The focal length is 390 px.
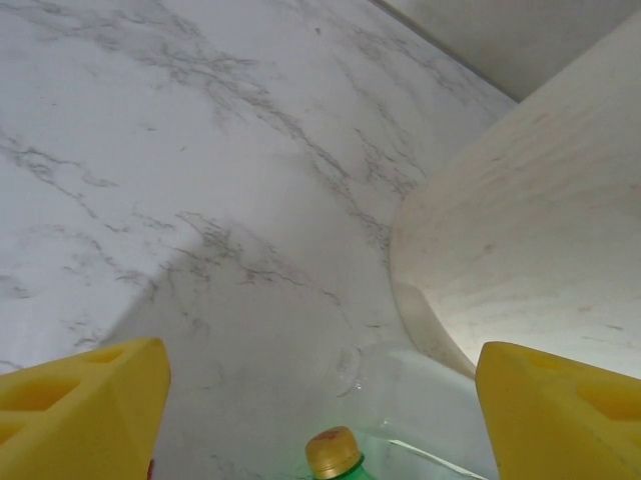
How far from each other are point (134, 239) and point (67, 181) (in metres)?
0.05

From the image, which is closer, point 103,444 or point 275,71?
point 103,444

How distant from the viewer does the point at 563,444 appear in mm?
62

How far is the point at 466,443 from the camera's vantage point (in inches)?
12.08

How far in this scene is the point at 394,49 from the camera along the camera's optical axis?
1.420 feet

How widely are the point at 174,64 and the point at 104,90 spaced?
58 millimetres

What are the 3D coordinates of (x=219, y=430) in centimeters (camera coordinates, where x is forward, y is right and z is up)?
(23.3, -5.9, -11.5)

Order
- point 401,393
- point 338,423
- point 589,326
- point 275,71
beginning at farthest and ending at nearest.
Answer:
point 275,71
point 401,393
point 338,423
point 589,326

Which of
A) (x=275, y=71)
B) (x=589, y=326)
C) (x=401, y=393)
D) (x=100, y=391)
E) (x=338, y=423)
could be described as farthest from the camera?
(x=275, y=71)

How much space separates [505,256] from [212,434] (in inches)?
7.86

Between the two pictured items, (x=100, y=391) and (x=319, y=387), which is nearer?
(x=100, y=391)

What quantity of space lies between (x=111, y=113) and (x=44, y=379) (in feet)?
0.79

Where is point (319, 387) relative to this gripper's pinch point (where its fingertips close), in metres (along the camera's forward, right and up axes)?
(0.174, 0.000, -0.073)

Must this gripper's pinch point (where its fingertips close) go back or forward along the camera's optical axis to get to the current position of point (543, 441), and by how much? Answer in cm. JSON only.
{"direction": "back", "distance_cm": 2.7}

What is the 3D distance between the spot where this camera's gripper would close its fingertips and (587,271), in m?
0.15

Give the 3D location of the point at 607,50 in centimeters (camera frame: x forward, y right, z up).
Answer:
(20.0, 14.8, 9.7)

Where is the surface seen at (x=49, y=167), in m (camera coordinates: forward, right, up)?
(0.237, -0.165, 0.043)

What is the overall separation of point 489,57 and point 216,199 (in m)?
0.43

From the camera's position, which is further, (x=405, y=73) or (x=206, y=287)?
(x=405, y=73)

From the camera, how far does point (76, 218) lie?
0.23m

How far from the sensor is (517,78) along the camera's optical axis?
52.9 centimetres

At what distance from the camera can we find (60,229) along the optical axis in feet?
0.75

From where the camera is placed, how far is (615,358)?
0.19 m

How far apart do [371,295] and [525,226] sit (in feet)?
0.44

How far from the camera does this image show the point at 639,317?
17.2cm

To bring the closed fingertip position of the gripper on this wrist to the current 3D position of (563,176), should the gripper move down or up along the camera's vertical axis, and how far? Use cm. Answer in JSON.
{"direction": "up", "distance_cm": 6.0}

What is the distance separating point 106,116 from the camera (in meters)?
0.26
